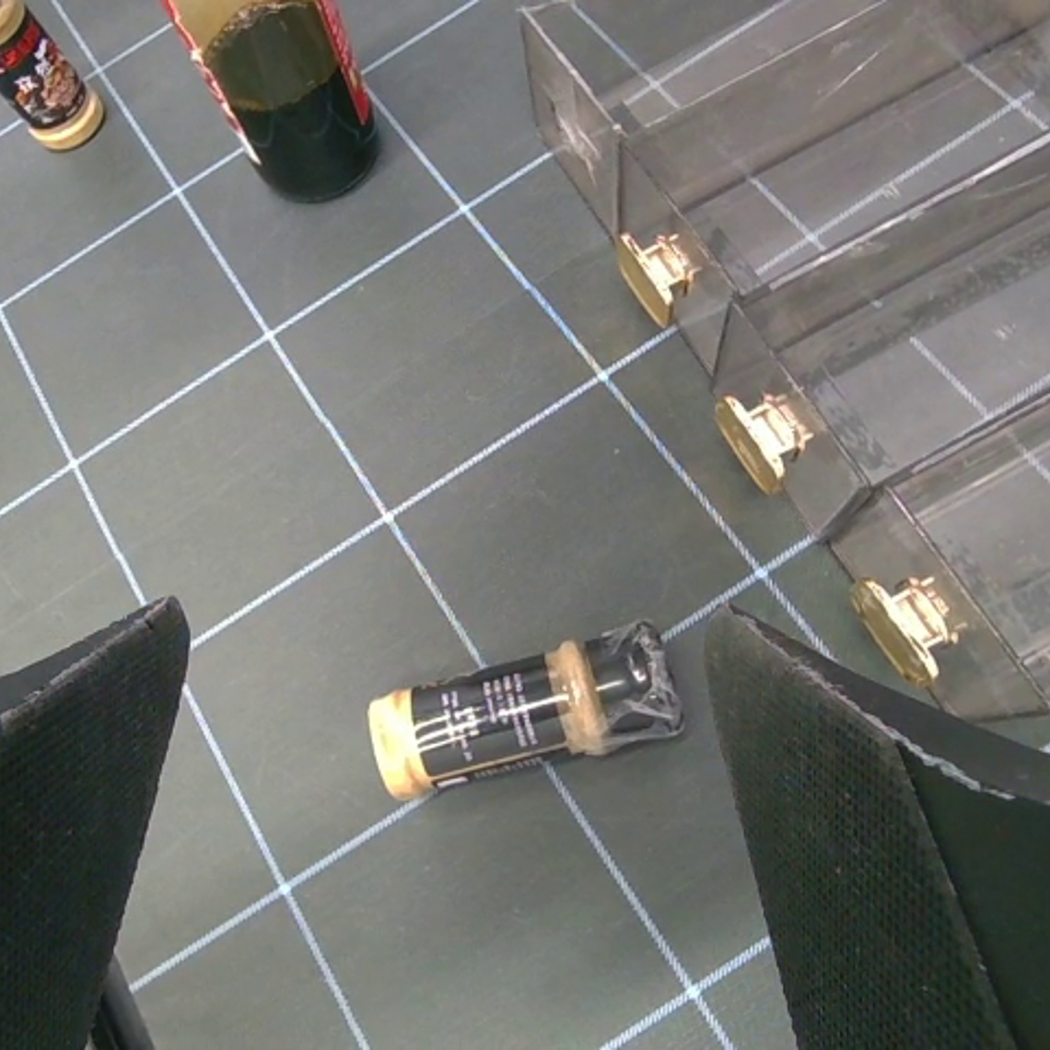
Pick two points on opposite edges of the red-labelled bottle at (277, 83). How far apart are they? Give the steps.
Real size: about 5.9 cm
Edges: (226, 111), (349, 45)
Size in pixels = sqrt((349 - 226)^2 + (111 - 45)^2) = 140 px
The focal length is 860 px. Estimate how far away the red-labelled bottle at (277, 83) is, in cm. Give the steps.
Depth = focal length * real size / size in pixels = 860 * 5.9 / 140 = 36.2 cm
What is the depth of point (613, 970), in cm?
29.5
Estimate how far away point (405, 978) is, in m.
0.306
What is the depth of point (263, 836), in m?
0.330
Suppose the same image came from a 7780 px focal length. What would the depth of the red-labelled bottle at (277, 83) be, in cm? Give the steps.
Depth = focal length * real size / size in pixels = 7780 * 5.9 / 140 = 327.9 cm
